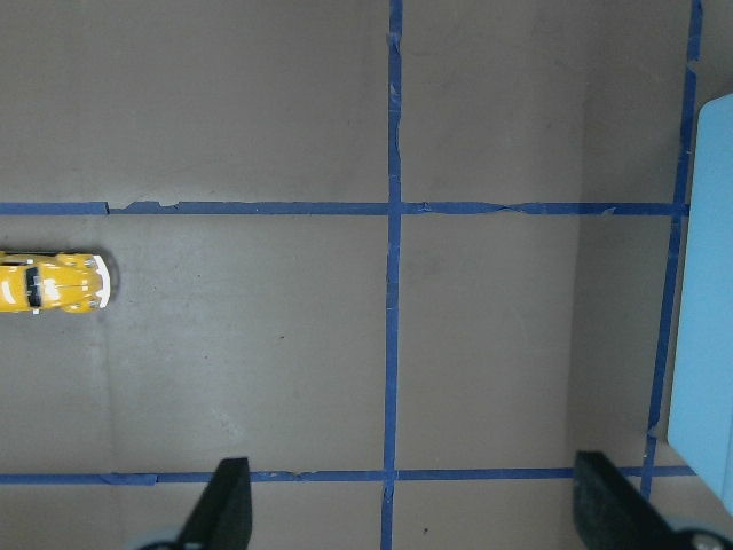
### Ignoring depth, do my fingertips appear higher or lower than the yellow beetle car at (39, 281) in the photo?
Lower.

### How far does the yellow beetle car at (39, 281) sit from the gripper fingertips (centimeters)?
36.8 centimeters.

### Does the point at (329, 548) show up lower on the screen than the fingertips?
Yes.

